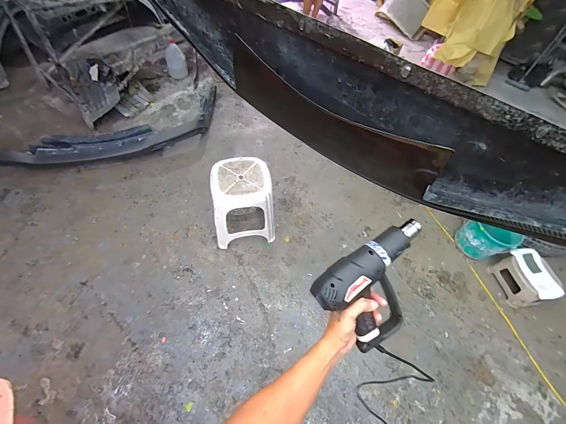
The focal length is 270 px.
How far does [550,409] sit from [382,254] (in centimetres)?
169.2

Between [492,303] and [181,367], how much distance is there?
1802 mm

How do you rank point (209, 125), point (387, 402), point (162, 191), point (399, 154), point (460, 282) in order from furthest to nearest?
point (209, 125)
point (162, 191)
point (460, 282)
point (387, 402)
point (399, 154)

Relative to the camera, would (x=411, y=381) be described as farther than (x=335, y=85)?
Yes

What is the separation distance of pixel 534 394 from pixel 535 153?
165.1cm

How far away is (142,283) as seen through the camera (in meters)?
1.553

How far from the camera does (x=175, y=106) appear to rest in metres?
2.352

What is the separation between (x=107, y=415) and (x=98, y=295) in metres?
0.610

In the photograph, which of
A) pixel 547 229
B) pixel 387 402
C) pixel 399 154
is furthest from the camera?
pixel 387 402

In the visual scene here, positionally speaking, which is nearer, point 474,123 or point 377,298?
point 474,123

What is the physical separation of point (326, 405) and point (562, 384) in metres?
1.282

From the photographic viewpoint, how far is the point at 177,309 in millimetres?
1487

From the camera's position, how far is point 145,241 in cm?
172.3

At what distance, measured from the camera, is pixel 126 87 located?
2.060 metres

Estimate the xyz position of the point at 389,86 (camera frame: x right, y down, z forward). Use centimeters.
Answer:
(19.6, -23.1, 50.4)

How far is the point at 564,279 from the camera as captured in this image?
1841mm

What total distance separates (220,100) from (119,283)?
5.595ft

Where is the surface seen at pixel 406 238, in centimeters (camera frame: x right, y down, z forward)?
(23.3, 5.0, 51.8)

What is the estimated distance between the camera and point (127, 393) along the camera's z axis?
4.201 ft

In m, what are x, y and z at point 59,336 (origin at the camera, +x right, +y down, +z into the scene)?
(-1.156, 0.646, 1.421)

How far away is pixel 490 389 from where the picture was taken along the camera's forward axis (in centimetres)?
139.0

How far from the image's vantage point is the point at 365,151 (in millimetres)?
666

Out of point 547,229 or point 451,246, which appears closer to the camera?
point 547,229
